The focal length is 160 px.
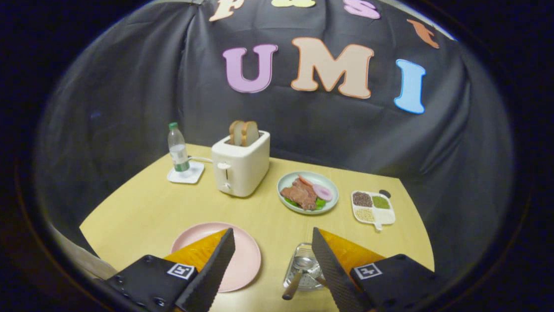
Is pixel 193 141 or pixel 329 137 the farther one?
pixel 193 141

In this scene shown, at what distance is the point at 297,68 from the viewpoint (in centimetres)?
60.6

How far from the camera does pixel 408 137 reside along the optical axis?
1.856 feet

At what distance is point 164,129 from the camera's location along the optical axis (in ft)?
2.689

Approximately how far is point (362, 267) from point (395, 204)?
560 mm

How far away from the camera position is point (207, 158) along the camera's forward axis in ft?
2.259

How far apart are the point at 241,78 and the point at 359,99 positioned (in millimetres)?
549

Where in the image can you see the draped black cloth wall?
(121,96)

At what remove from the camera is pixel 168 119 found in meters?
0.819

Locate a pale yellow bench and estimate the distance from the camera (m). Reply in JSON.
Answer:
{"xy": [156, 216], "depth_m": 0.355}

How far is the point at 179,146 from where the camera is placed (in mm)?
486

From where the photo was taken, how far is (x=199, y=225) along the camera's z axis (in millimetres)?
327

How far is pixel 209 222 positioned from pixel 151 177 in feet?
1.327

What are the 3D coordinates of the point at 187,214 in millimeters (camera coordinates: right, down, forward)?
(-258, 188, 388)

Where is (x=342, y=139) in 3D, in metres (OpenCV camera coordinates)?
(0.296, -0.092, 0.697)

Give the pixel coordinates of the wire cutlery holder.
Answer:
(305, 250)

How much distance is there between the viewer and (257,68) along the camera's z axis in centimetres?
65.0

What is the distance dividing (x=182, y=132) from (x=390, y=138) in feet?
3.853

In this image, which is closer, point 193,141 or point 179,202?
point 179,202

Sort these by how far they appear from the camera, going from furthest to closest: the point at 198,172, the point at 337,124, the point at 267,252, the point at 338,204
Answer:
1. the point at 337,124
2. the point at 198,172
3. the point at 338,204
4. the point at 267,252
